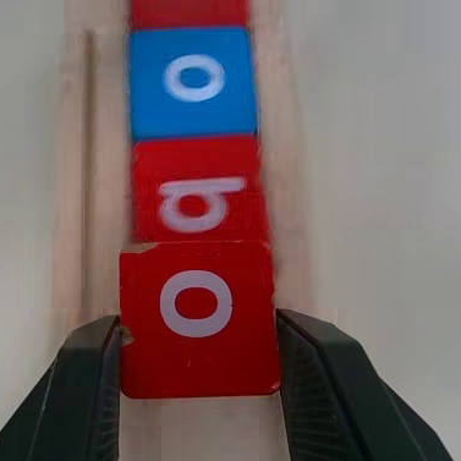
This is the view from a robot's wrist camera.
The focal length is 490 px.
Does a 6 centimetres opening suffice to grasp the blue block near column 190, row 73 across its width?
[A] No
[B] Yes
[B] Yes
